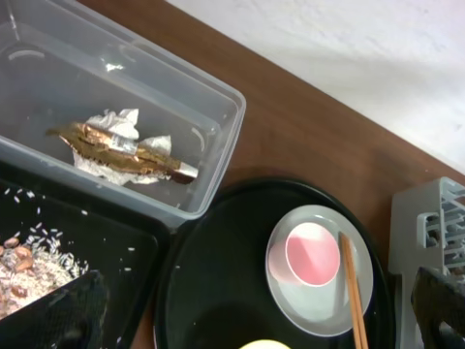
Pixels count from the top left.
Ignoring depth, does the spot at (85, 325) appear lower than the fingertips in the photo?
yep
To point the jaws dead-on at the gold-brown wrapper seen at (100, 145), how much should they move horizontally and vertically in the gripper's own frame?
left by 19.1 cm / down by 5.7 cm
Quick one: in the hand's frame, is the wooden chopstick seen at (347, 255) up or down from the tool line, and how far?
down by 26.3 cm
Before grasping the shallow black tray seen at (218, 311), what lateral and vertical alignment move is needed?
left by 5.9 cm / down by 26.5 cm
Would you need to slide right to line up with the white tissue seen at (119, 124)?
nope
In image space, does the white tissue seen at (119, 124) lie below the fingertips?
nope
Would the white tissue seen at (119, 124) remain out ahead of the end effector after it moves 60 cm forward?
nope
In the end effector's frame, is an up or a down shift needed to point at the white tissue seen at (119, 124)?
down
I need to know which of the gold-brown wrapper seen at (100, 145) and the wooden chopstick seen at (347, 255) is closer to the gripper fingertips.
the gold-brown wrapper
